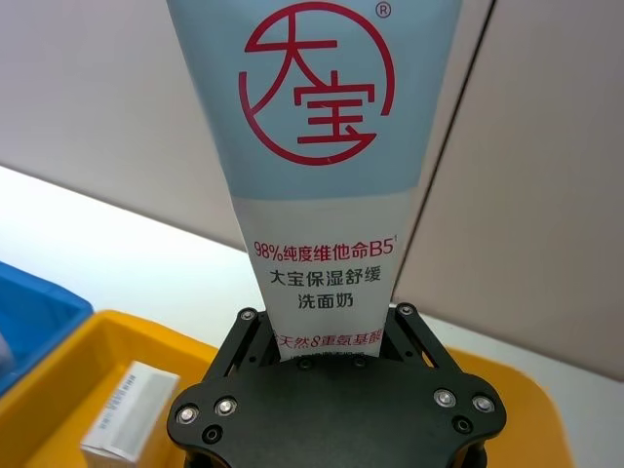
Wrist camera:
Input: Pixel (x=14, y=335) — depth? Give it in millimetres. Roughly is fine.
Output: Roughly 378 millimeters.
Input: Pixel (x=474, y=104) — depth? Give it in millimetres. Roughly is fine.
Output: Roughly 323 millimeters.
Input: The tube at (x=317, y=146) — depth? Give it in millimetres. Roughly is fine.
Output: Roughly 82 millimeters.
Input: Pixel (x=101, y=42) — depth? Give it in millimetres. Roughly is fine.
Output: Roughly 445 millimeters.
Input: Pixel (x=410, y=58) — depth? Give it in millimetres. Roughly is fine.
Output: Roughly 76 millimeters.
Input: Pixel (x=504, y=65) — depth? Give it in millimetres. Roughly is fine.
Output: Roughly 299 millimeters.
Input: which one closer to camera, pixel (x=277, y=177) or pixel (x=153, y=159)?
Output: Pixel (x=277, y=177).
